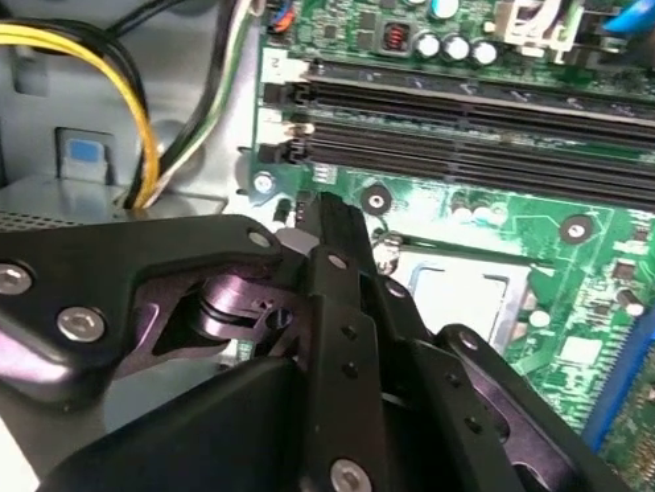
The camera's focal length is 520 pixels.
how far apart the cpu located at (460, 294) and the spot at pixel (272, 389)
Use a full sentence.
The distance of the cpu located at (460, 294) from the spot at pixel (272, 389) is about 14.2 centimeters.

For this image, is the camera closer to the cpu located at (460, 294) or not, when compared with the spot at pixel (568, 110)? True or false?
False

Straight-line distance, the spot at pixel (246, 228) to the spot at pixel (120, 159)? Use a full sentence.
The Euclidean distance from the spot at pixel (246, 228) to the spot at pixel (120, 159) measures 12.4 centimeters.

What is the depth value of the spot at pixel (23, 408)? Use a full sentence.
By my estimate, the spot at pixel (23, 408) is 6.3 centimeters from the camera.

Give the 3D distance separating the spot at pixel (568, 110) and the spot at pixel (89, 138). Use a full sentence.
In the real scene, the spot at pixel (568, 110) and the spot at pixel (89, 138) are separated by 17.5 centimeters, point to point.

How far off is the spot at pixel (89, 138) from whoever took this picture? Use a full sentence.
The distance between the lens and the spot at pixel (89, 138) is 20.9 centimeters.

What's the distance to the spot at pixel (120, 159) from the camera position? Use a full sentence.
The distance between the lens and the spot at pixel (120, 159) is 21.2 centimeters.

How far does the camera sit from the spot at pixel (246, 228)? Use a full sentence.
The spot at pixel (246, 228) sits 11.4 centimeters from the camera.

